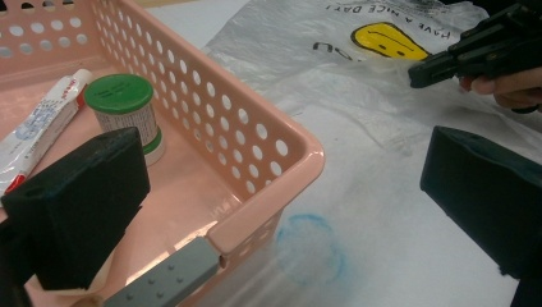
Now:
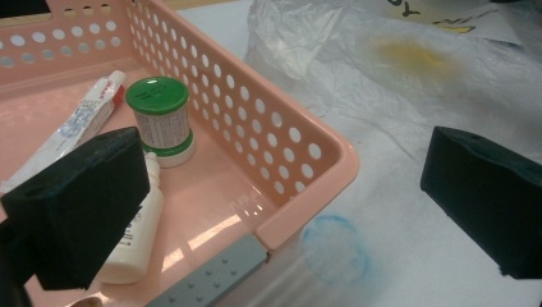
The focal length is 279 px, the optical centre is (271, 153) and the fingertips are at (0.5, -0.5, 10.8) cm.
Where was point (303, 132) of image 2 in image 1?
[269, 128]
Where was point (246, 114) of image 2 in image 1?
[213, 111]
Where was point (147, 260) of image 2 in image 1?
[108, 269]
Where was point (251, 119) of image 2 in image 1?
[218, 116]
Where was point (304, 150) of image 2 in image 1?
[272, 147]
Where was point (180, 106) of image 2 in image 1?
[144, 104]
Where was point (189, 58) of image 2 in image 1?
[156, 54]
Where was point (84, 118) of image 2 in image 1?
[43, 119]
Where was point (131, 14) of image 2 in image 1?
[96, 10]
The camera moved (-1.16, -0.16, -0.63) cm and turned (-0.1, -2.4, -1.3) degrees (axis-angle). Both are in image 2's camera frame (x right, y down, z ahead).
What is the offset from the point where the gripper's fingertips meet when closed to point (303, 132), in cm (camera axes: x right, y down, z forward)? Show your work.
Same point in image 1: (269, 128)
Lens distortion: small
Without the rotation = (269, 128) rotated by (0.1, 2.4, 1.3) degrees = (281, 128)
Parallax in x = 281 - 303 = -22 px
Pixels from centre = 281 - 271 = 10 px
Depth = (focal length * move right - pixels from centre * move ahead) / parallax = (279 * (-1.16) - 10 * (-0.63)) / (-22) = (-323.64 - (-6.3)) / (-22) = -317.34 / (-22) = 14.4 cm
Right of the camera = (x - centre x) * depth / focal length = (303 - 271) * 14.4 / 279 = 1.7 cm
Down from the camera = (y - centre y) * depth / focal length = (132 - 153) * 14.4 / 279 = -1.1 cm
From the fingertips = (right, down, depth) - fingertips = (1.7, -1.1, 14.4) - (0.5, -0.5, 10.8) = (1.2, -0.6, 3.6) cm
Between the fingers? no
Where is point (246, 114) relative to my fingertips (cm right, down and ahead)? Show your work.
Same point in image 1: (213, 111)
Lens distortion: small
Without the rotation = (213, 111) rotated by (0.1, 2.4, 1.3) degrees = (226, 110)
Parallax in x = 226 - 246 = -20 px
Pixels from centre = 226 - 271 = -45 px
Depth = (focal length * move right - pixels from centre * move ahead) / parallax = (279 * (-1.16) - (-45) * (-0.63)) / (-20) = (-323.64 - 28.35) / (-20) = -351.99 / (-20) = 17.6 cm
Right of the camera = (x - centre x) * depth / focal length = (246 - 271) * 17.6 / 279 = -1.6 cm
Down from the camera = (y - centre y) * depth / focal length = (114 - 153) * 17.6 / 279 = -2.5 cm
From the fingertips = (right, down, depth) - fingertips = (-1.6, -2.5, 17.6) - (0.5, -0.5, 10.8) = (-2.1, -2.0, 6.8) cm
Between the fingers? no
